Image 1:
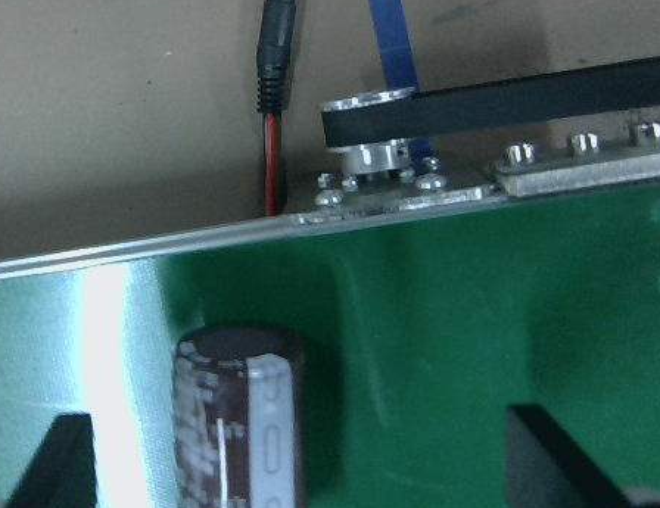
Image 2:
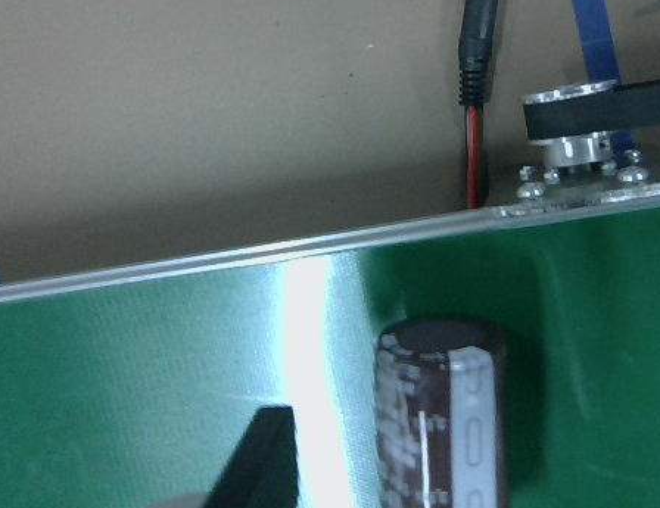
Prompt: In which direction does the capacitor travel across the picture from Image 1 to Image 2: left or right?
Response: right

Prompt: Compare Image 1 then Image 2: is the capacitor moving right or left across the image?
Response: right

